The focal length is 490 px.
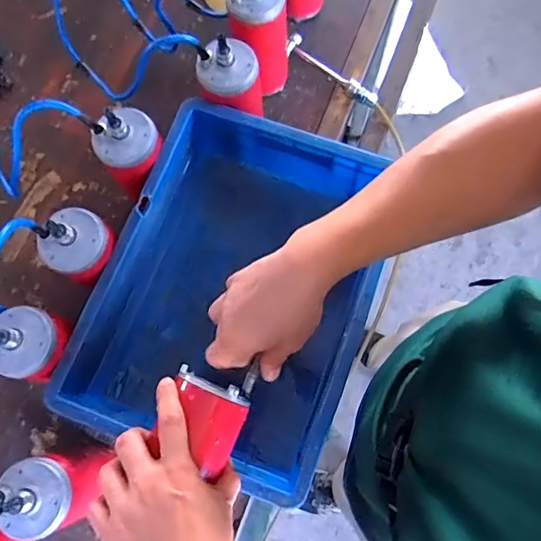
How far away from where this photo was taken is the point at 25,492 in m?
0.472

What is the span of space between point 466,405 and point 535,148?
193mm

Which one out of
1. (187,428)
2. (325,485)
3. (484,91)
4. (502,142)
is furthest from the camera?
(484,91)

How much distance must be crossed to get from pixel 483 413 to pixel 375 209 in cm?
16.7

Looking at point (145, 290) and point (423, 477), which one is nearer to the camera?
point (423, 477)

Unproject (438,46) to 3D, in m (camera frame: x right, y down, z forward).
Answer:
(0.542, -0.724, 1.581)

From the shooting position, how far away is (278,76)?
0.802m

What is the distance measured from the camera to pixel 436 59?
5.142 ft

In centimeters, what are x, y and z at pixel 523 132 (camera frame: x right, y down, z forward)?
(18.7, -10.2, 36.2)

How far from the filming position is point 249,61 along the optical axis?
23.25 inches

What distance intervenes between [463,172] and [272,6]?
0.375 meters

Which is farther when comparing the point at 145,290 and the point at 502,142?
the point at 145,290

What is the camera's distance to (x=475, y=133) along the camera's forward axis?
378 millimetres

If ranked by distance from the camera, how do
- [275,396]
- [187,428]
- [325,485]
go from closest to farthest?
1. [187,428]
2. [275,396]
3. [325,485]

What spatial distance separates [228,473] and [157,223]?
308 mm

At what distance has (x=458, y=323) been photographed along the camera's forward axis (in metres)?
0.449

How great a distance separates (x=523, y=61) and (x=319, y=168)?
1.440 m

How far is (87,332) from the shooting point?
561 millimetres

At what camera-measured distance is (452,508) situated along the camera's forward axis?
12.89 inches

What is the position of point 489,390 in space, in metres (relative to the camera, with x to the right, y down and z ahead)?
(0.147, 0.081, 0.329)

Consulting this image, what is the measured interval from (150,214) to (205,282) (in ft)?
0.469

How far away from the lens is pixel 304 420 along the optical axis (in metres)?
0.613

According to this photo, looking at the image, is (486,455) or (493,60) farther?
(493,60)
